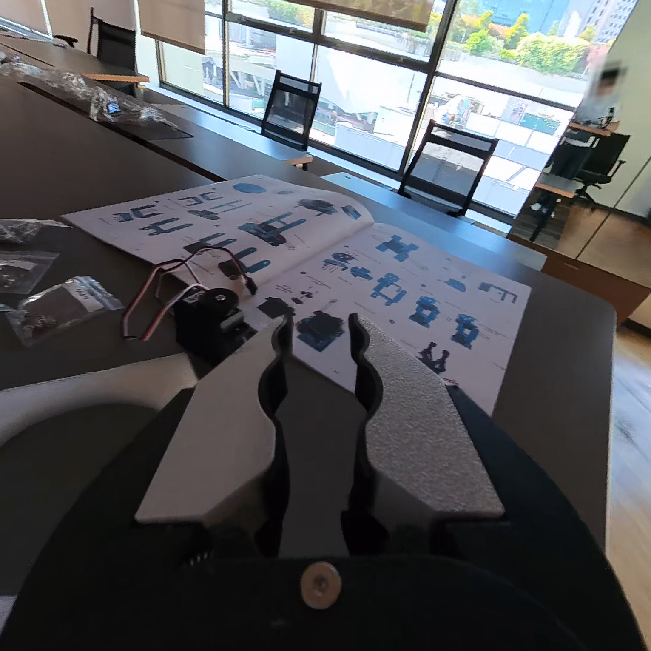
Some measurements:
Seen from the camera, the black servo near x=208, y=319 lies at a depth of 20 cm.
Between the point at x=166, y=470 and the point at x=18, y=363, the more distant from the lens is the point at x=18, y=363.
The camera sees the point at x=345, y=459 at a depth of 19 cm.
